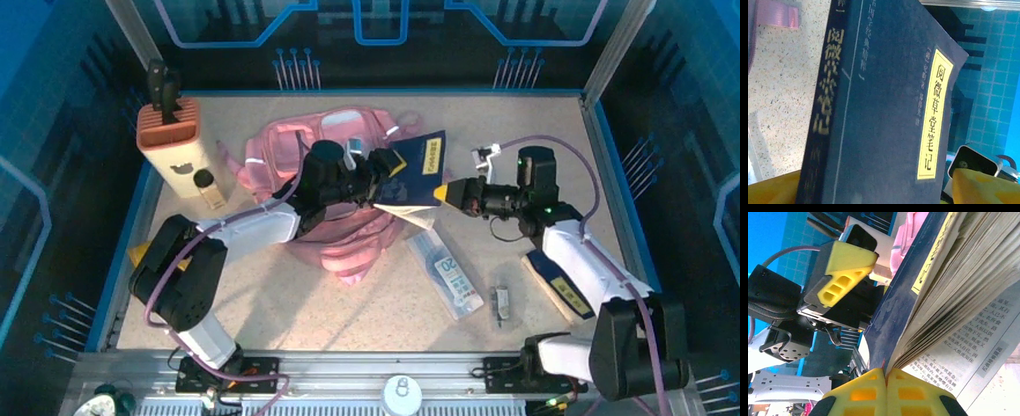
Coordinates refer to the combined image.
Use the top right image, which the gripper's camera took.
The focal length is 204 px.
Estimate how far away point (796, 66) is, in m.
0.284
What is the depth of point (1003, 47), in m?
0.610
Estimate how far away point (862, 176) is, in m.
0.073
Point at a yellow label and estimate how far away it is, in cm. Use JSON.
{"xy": [934, 115], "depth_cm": 12.5}
